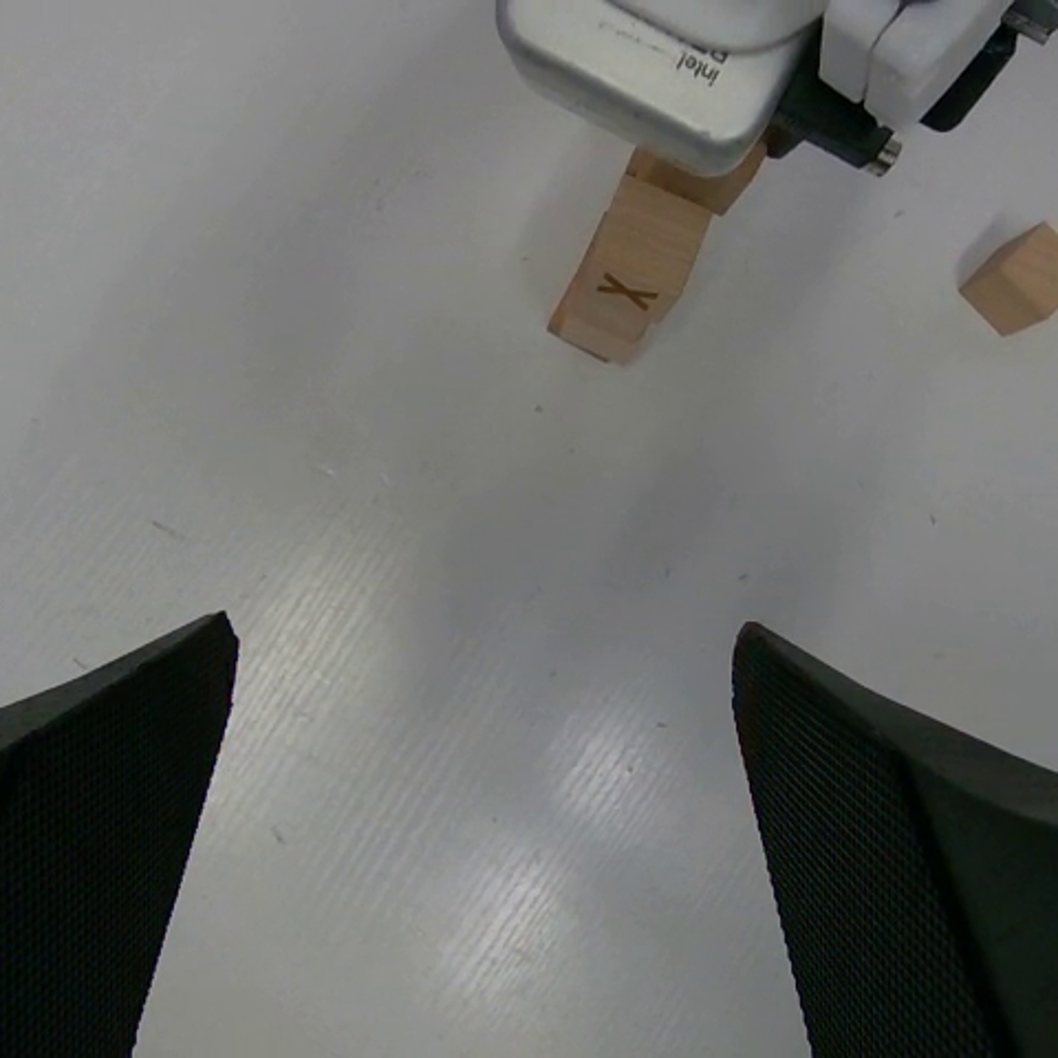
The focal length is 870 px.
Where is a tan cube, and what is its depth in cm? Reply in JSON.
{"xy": [1037, 270], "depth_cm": 35.3}
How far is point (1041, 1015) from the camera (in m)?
0.064
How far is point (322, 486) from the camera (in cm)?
35.8
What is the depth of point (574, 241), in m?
0.370
